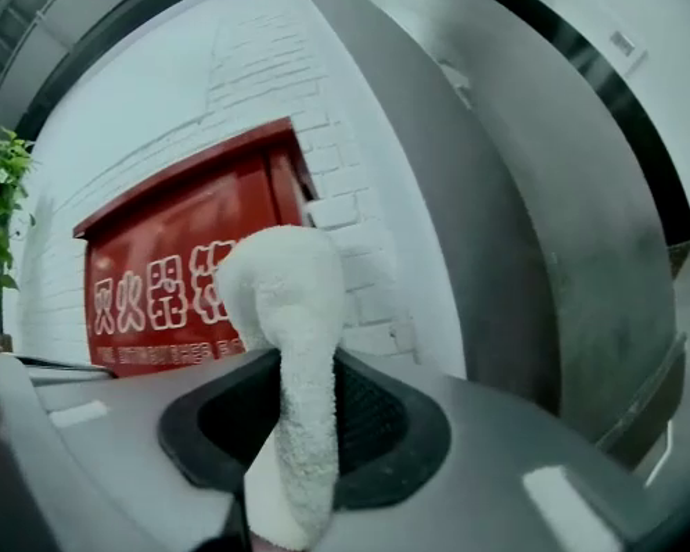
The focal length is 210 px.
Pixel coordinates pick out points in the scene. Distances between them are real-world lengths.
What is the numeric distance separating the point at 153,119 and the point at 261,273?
88.8cm

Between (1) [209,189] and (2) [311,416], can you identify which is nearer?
(2) [311,416]

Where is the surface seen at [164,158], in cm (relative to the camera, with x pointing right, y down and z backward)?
(-52.6, -33.3, -41.1)

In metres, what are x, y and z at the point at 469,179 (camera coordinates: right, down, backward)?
(0.155, -0.111, -0.224)

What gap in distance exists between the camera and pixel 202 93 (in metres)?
0.419

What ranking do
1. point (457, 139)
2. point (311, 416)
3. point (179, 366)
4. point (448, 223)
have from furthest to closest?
point (448, 223)
point (457, 139)
point (179, 366)
point (311, 416)

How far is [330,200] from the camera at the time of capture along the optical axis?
1.320ft

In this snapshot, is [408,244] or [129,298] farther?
[408,244]

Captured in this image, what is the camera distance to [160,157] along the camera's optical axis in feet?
1.351

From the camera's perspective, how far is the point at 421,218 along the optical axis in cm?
38.3

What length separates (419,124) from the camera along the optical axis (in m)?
0.274

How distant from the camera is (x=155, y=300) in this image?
0.502 ft

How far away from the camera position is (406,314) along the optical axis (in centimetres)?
38.4

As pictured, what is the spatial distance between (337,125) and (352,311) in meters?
0.416

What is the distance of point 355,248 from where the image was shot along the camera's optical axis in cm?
39.7

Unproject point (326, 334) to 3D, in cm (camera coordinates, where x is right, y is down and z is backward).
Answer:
(-0.8, 2.6, -9.0)

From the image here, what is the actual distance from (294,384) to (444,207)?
0.328 m

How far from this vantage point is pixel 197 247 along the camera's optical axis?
0.157m

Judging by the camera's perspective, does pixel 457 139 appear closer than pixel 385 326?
Yes

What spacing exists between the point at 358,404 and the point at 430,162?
1.107 feet

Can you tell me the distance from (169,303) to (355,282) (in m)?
0.299

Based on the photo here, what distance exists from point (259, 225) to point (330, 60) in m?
0.636

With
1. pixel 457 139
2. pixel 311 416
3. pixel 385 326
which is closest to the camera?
pixel 311 416
